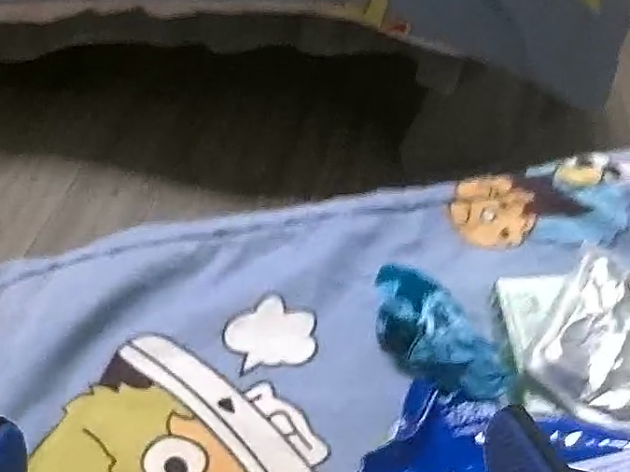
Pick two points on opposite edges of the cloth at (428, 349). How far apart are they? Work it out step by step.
Real size: about 3.8 cm
Endpoints: (406, 373), (464, 314)
Apparent size = sqrt((464 - 406)^2 + (373 - 314)^2) = 83 px
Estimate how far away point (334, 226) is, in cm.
31.3
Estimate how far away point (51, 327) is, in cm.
28.3
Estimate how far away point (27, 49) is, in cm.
73.7
